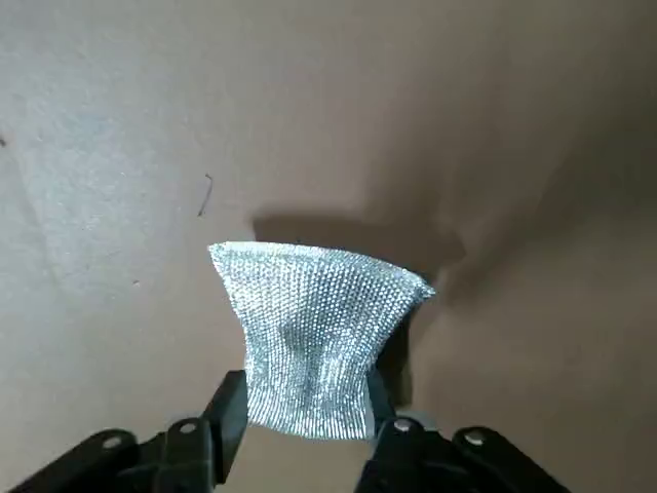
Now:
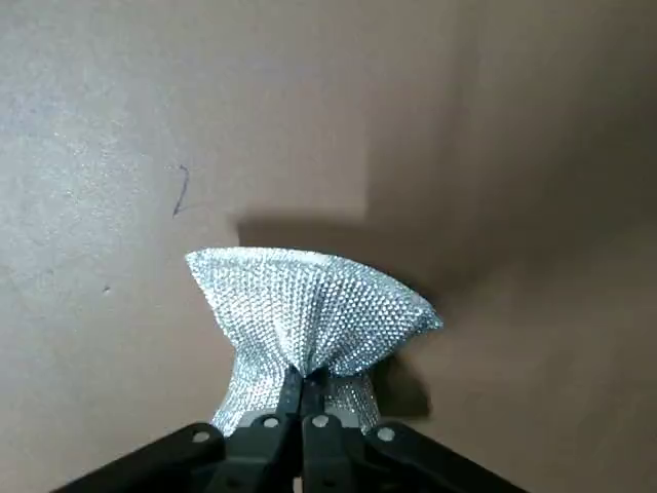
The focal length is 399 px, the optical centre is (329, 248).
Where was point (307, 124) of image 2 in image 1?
[312, 138]
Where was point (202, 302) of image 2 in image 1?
[221, 289]
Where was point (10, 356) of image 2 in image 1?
[46, 346]
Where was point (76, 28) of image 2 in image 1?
[125, 62]
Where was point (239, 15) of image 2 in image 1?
[258, 51]
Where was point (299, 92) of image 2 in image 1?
[305, 112]
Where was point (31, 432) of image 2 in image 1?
[58, 419]
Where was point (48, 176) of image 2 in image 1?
[93, 182]
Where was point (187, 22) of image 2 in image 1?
[215, 56]
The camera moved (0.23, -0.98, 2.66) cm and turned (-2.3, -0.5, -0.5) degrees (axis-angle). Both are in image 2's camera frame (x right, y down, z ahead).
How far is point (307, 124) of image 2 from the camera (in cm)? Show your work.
Same point in image 1: (312, 138)
Lens distortion: small
Corrected for the turn = (312, 138) rotated by (2.3, 0.5, 0.5) degrees = (316, 120)
Disparity in x = 316 - 307 = 9 px, too small to triangulate
Estimated depth: about 13.3 cm
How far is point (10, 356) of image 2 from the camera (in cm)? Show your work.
Same point in image 1: (46, 346)
Lens distortion: small
Corrected for the turn = (46, 346) rotated by (2.3, 0.5, 0.5) degrees = (53, 326)
Disparity in x = 53 - 10 = 43 px
Pixels from centre = 53 - 329 = -276 px
Depth = (focal length * move right - pixels from centre * move ahead) / disparity = (399 * 0.23 - (-276) * 2.66) / 43 = (91.77 - (-734.16)) / 43 = 825.93 / 43 = 19.2 cm
